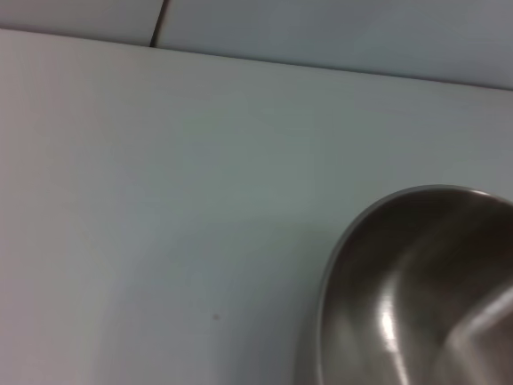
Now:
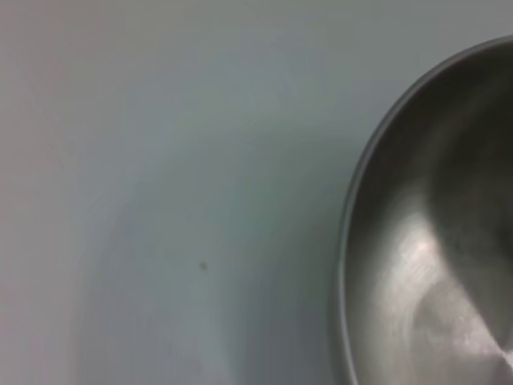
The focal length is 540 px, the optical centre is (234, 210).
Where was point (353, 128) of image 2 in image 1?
[337, 229]
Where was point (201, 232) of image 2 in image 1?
[215, 291]
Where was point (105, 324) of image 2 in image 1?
[137, 349]
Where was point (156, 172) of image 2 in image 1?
[188, 240]
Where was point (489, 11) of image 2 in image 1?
[450, 155]
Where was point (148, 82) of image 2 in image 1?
[189, 171]
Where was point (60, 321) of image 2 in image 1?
[105, 342]
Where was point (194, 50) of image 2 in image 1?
[226, 152]
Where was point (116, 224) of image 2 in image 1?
[154, 275]
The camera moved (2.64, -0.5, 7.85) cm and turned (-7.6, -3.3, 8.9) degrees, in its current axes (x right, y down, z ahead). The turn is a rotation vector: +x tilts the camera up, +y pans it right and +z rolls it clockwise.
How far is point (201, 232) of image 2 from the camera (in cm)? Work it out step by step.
Match in image 1: (215, 291)
Lens distortion: small
With the camera's turn undone = (215, 291) rotated by (7.6, 3.3, -8.9) degrees = (253, 219)
Disparity in x = 253 - 201 = 52 px
Pixels from centre = 253 - 234 = 19 px
Depth = (focal length * move right - pixels from centre * move ahead) / disparity = (540 * 2.64 - 19 * 7.85) / 52 = (1425.6 - 149.15) / 52 = 1276.45 / 52 = 24.5 cm
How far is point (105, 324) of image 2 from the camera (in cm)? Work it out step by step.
Match in image 1: (137, 349)
Lens distortion: small
With the camera's turn undone = (137, 349) rotated by (7.6, 3.3, -8.9) degrees = (187, 285)
Disparity in x = 187 - 105 = 82 px
Pixels from centre = 187 - 234 = -47 px
Depth = (focal length * move right - pixels from centre * move ahead) / disparity = (540 * 2.64 - (-47) * 7.85) / 82 = (1425.6 - (-368.95)) / 82 = 1794.55 / 82 = 21.9 cm
